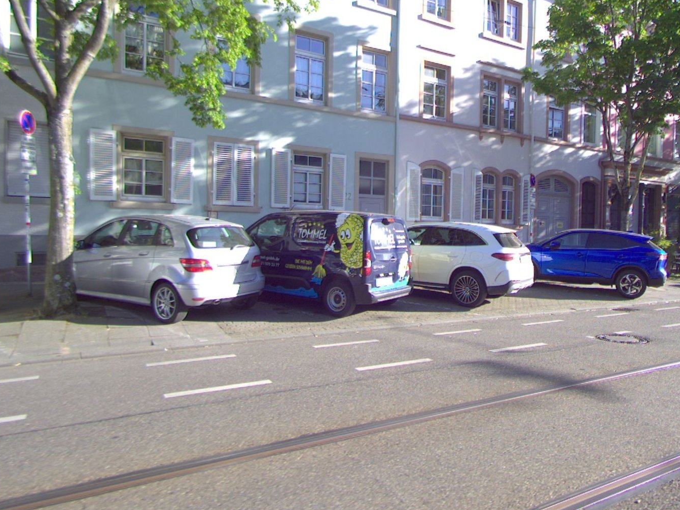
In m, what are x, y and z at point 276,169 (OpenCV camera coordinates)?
(-1.74, -2.30, 14.16)

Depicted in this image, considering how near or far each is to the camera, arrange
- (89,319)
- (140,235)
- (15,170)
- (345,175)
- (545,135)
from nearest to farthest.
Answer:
(89,319) < (140,235) < (15,170) < (345,175) < (545,135)

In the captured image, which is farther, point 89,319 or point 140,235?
point 140,235

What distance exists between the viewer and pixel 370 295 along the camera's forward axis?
847cm

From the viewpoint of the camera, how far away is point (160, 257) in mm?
7974

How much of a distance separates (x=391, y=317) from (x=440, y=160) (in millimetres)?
9209

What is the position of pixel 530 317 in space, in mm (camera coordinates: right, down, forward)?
(3495, 1107, 8884)

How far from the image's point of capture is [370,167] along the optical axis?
15.8m

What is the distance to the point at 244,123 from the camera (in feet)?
45.0

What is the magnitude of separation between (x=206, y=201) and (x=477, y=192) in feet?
30.2

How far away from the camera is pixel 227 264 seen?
8416 millimetres

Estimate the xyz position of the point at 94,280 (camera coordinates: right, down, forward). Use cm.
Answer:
(-412, 40, 895)

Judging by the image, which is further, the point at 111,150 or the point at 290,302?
the point at 111,150

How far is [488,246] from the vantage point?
9.92m

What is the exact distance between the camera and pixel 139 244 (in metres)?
8.41

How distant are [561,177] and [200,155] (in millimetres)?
14151

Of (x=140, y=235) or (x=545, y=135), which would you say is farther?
(x=545, y=135)

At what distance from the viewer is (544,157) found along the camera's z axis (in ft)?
61.7

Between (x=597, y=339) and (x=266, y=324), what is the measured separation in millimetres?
4950

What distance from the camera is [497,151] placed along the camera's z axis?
1775 cm

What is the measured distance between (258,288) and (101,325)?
241cm

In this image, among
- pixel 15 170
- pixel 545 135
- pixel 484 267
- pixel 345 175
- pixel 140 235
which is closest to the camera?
pixel 140 235

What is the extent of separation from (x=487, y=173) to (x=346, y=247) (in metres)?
11.8
